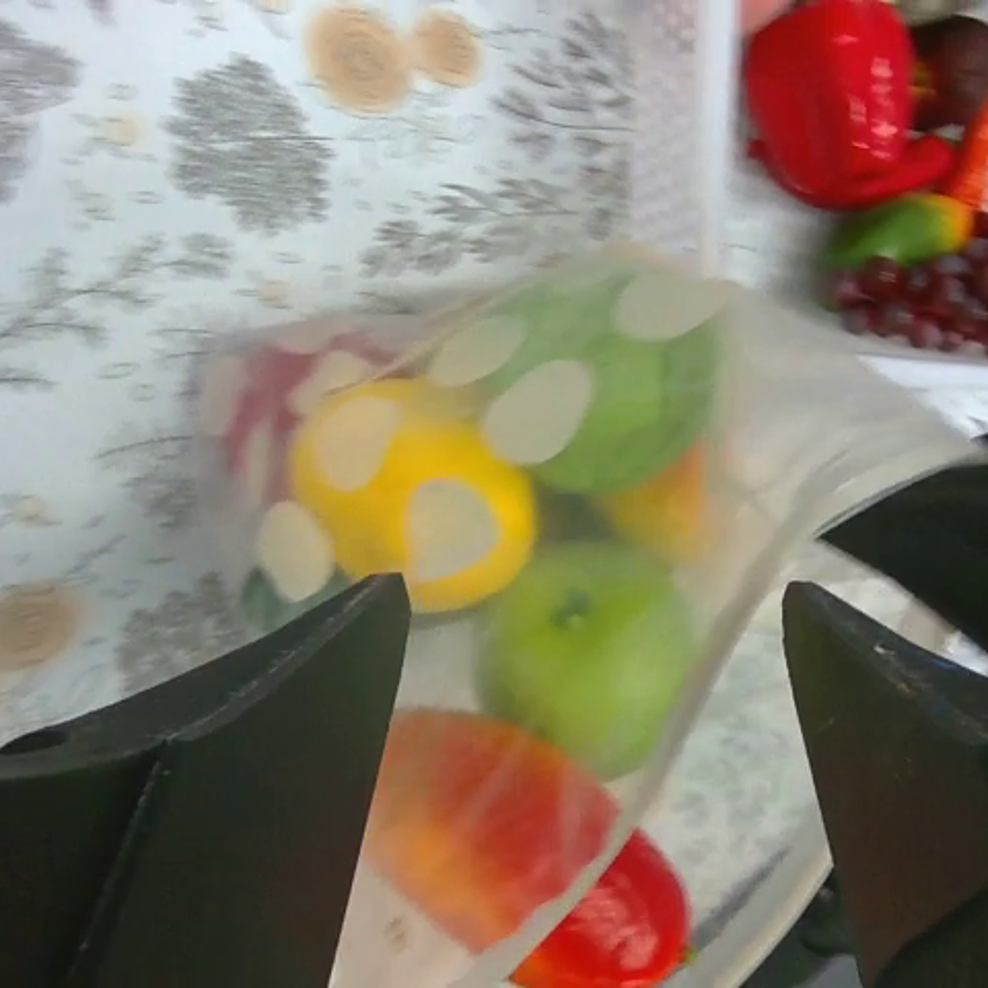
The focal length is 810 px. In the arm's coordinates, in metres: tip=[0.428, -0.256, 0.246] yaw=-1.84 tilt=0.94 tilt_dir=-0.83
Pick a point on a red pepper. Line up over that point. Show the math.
Red pepper: at (828, 71)
Spot straight below the gripper: (432, 544)
Error right in the picture ≈ 0.245 m
Error up in the picture ≈ 0.196 m
Picture right, in the arm's axes = (cos(yaw), sin(yaw)) = (cos(-1.84), sin(-1.84)) = (-0.266, -0.964)
Picture up, in the arm's axes = (-sin(yaw), cos(yaw)) = (0.964, -0.266)
Move = error right × picture right + error up × picture up = 0.245 × (-0.266, -0.964) + 0.196 × (0.964, -0.266) = (0.124, -0.288) m
Target = tip + move = (0.428, -0.256) + (0.124, -0.288) = (0.552, -0.544) m
Length of the move = √(0.124² + (-0.288)²) = 0.314 m
Lined up already (within 0.02 m)? 0.314 ≥ 0.02, so no
